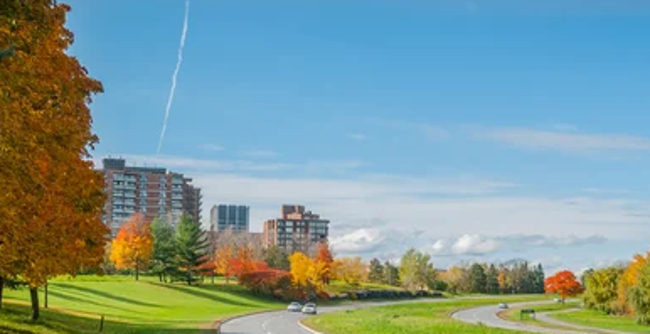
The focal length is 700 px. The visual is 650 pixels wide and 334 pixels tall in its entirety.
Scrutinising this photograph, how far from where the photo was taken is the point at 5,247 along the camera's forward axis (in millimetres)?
24041

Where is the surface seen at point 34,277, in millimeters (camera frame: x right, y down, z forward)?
(-10804, 4148, 26926)

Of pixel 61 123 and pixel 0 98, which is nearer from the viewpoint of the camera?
pixel 0 98

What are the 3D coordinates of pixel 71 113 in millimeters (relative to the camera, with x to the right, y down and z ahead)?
(-8705, -1806, 25067)

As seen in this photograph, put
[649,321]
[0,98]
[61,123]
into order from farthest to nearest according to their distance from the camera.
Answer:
[649,321], [61,123], [0,98]

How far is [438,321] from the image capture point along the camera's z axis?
54543 millimetres

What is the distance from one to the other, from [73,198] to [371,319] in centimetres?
3485

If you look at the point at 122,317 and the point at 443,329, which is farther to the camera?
the point at 122,317

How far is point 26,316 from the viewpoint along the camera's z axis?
39.0m

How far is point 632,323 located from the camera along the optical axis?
6009 centimetres

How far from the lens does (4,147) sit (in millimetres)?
15240

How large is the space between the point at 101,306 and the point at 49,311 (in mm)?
24522

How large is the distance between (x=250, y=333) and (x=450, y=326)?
13.3 metres

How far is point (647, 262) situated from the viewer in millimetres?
57955

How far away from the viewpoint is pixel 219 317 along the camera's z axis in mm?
68568

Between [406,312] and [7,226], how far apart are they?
58536mm

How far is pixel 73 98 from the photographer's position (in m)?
19.3

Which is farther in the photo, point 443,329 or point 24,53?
point 443,329

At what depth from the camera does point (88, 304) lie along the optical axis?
7403cm

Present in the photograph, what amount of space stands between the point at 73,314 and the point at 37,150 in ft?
124

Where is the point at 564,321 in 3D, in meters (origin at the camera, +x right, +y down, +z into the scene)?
(23.63, 15.16, 66.79)

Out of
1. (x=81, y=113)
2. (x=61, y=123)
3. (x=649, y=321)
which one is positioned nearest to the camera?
(x=61, y=123)

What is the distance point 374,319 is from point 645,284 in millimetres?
23577
